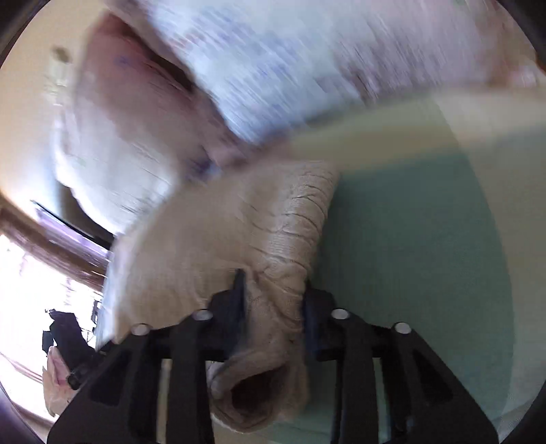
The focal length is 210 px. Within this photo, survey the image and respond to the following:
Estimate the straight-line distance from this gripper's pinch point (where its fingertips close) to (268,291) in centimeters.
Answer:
2.4

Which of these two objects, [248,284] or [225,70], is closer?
[248,284]

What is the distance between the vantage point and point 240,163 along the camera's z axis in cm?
29.2

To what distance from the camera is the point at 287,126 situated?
0.244 m

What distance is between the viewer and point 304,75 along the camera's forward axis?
0.173 metres

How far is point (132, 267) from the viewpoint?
0.193 meters

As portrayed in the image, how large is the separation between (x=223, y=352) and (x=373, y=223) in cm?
13.1

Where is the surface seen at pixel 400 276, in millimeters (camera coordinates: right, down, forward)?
(85, 36, 116)

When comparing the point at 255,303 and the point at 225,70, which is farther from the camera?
the point at 225,70

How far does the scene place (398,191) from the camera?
140 millimetres

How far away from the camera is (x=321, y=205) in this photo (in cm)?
13.0

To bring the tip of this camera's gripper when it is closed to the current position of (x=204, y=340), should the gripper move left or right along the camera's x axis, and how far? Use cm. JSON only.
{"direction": "left", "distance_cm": 2.6}

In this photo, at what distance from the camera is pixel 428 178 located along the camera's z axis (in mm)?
127

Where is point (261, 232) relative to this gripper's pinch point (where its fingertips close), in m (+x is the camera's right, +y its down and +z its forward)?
(-0.008, -0.030, 0.006)

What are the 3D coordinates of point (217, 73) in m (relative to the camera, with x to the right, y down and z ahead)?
(-0.062, -0.171, 0.192)

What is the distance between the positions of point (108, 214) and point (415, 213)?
1.941ft

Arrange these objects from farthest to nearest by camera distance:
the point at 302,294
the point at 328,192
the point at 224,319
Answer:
1. the point at 328,192
2. the point at 302,294
3. the point at 224,319

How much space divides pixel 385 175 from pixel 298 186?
77 millimetres

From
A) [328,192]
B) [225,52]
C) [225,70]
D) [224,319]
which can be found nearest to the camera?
[224,319]

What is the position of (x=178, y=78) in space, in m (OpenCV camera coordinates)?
(-0.142, -0.218, 0.241)

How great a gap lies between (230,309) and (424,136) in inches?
7.81

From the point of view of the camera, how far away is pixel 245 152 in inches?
11.36

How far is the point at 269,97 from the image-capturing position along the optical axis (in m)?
0.209

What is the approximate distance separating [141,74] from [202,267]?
282mm

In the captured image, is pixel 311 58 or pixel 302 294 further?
pixel 311 58

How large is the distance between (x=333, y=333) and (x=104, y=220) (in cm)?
61.3

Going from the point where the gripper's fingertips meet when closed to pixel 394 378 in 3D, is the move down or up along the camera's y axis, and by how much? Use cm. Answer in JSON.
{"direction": "down", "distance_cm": 1.9}
